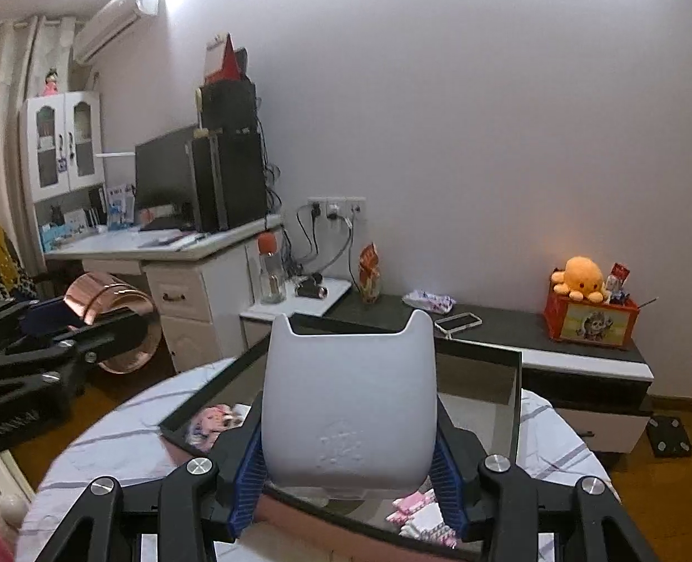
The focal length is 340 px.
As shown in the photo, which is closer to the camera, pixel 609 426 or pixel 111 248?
pixel 609 426

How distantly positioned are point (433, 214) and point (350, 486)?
123.9 cm

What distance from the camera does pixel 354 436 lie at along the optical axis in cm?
8.1

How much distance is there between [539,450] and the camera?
25.6 centimetres

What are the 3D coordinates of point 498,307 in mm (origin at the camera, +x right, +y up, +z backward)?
(600, -94, -1252)

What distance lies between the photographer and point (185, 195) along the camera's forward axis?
4.648ft

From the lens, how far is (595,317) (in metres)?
0.909

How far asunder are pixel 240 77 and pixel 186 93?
51.5cm

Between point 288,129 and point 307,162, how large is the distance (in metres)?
0.169

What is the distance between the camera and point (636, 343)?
103.7 centimetres

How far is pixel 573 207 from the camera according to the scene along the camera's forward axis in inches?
40.20

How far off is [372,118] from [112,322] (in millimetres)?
1250

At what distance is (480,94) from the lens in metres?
1.017

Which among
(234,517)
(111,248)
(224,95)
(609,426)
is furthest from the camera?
(111,248)

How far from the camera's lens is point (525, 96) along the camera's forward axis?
0.958 metres

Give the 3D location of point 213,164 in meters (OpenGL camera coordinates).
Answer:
(-0.468, 0.425, -1.111)

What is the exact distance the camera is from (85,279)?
0.155m

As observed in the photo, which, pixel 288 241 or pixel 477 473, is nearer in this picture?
pixel 477 473

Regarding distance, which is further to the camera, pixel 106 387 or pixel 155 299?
pixel 106 387

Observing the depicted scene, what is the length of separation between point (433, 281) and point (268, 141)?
0.907 m

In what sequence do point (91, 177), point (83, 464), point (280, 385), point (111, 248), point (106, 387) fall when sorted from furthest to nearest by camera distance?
point (91, 177), point (106, 387), point (111, 248), point (83, 464), point (280, 385)

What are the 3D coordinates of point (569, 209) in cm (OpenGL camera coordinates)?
(80.2, 27.9, -102.9)

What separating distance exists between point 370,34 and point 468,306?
1.132 metres
